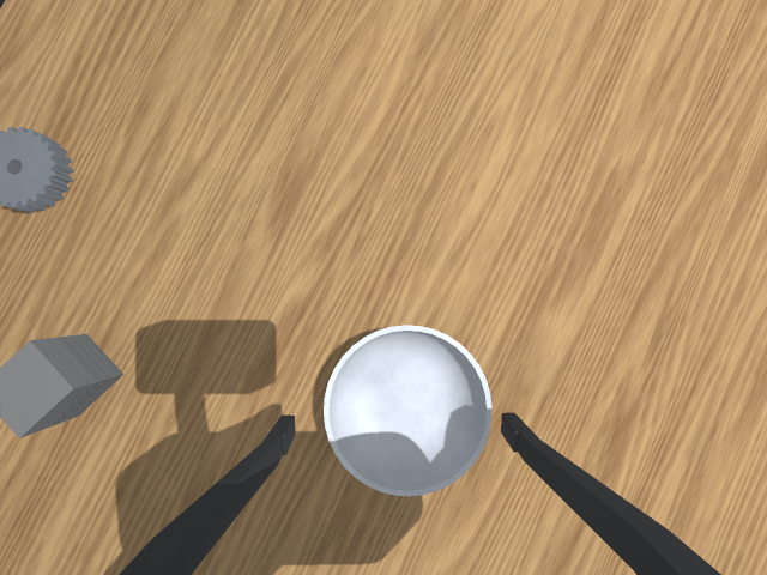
Is the closest approach of the TCP's axis to the bowl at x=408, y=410 within 3 centimetres? (yes/no)
=> Yes
I need the offset from my fingertips to the block along my own left/right, up/down and forward/back axes. A rough figure will do. Say it as you would aloud.
=> Left eighteen centimetres, up two centimetres, forward one centimetre
How far sideways must you move the gripper to be aligned with pixel x=363, y=294? A rough figure will do. Say it as you would aloud.
=> Left two centimetres
Need to align with the gear: what's my horizontal and vertical correction? A rough figure will do. Say it as you would aloud.
=> Left twenty-two centimetres, up thirteen centimetres
how far left right up down to get on pixel x=66, y=530
A rough figure will do. Say it as you would aloud.
=> Left twenty centimetres, down eight centimetres
Is 29 centimetres more than the distance from the fingertips to pixel x=744, y=468? (yes/no)
=> Yes
